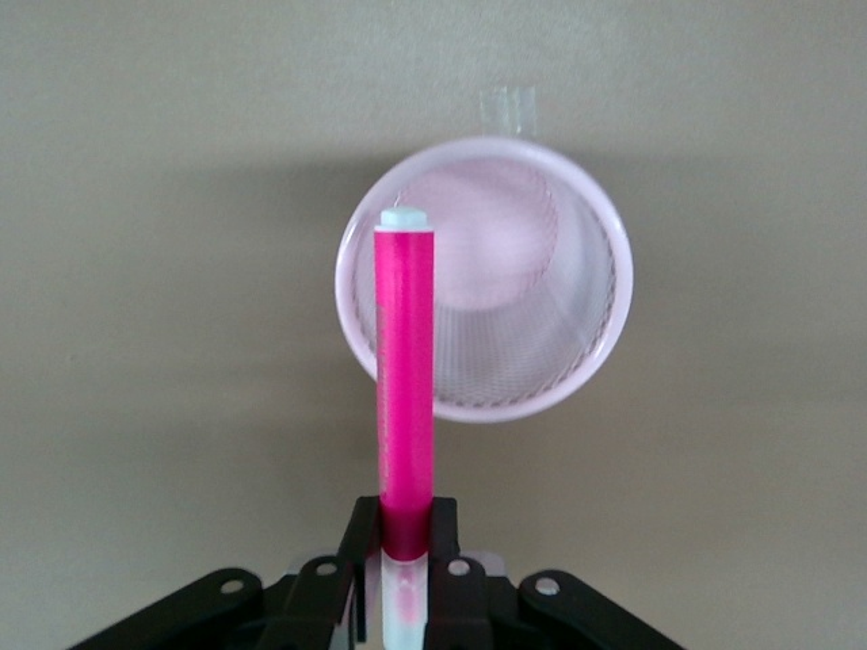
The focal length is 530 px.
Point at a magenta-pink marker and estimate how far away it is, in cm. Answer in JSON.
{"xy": [404, 233], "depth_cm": 12.5}
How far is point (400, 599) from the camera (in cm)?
15.0
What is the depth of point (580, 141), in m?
0.23
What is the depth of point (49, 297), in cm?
25.9
